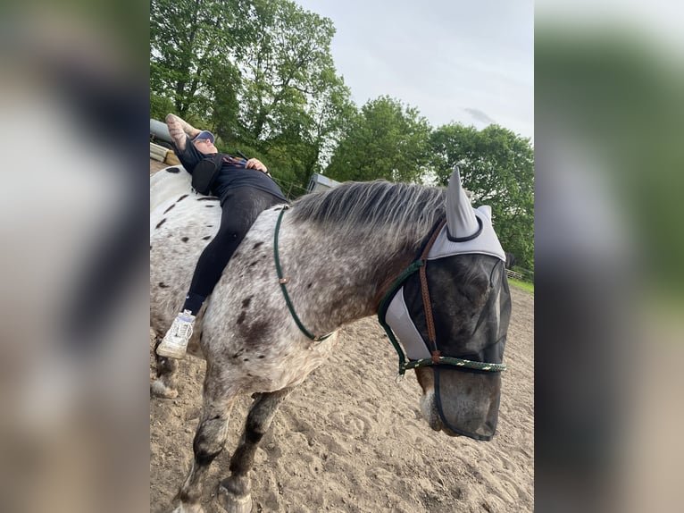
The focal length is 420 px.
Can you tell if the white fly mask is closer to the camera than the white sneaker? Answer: yes
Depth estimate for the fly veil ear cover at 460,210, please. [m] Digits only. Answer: 1.26
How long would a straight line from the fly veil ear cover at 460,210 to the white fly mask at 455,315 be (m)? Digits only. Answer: 0.31
